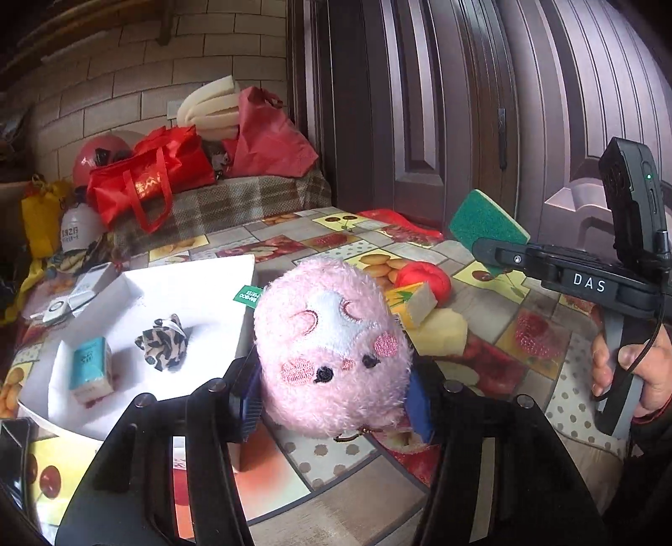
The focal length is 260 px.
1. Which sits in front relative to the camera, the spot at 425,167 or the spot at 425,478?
The spot at 425,478.
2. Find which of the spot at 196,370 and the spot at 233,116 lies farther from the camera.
The spot at 233,116 is farther.
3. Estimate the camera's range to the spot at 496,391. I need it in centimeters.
17 centimeters from the camera.
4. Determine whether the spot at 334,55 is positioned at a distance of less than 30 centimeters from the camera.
No.
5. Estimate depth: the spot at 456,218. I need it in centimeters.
18 centimeters or so.
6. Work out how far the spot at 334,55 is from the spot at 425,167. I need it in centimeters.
approx 54 centimeters
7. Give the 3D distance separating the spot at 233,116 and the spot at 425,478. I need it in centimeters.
About 96 centimeters.
